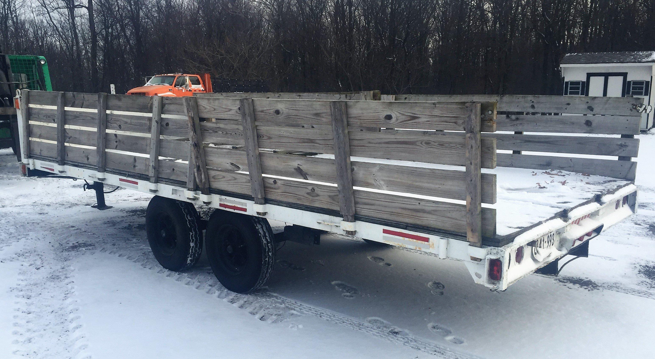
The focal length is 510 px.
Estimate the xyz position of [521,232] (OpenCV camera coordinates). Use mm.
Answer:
(1247, 341, 3273)

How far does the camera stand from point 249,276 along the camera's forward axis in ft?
14.8

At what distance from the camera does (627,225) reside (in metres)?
6.61

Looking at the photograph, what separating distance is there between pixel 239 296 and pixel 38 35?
41.1 meters

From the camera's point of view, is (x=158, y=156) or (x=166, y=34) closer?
(x=158, y=156)

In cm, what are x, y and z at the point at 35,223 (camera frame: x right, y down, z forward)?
(-412, 62, 721)

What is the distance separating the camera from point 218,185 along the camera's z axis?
4586mm

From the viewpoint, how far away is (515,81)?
101 feet

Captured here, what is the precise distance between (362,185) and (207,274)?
235cm

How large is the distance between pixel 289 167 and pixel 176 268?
77.4 inches

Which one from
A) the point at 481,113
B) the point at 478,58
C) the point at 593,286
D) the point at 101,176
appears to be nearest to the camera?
the point at 481,113

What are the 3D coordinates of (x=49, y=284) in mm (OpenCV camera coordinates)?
(-2672, 1007, 4906)

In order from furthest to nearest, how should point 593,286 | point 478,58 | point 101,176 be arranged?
point 478,58, point 101,176, point 593,286

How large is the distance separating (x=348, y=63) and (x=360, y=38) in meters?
2.08

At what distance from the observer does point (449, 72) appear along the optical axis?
101 feet

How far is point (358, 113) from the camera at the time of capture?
3572 mm

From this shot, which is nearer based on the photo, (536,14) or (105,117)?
(105,117)

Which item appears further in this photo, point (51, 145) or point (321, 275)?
point (51, 145)

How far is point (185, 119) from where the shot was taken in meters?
4.72

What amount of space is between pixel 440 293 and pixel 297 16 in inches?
1194

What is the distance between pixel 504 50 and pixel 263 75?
47.7 ft

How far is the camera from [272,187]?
13.8 ft

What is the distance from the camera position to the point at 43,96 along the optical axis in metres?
6.19
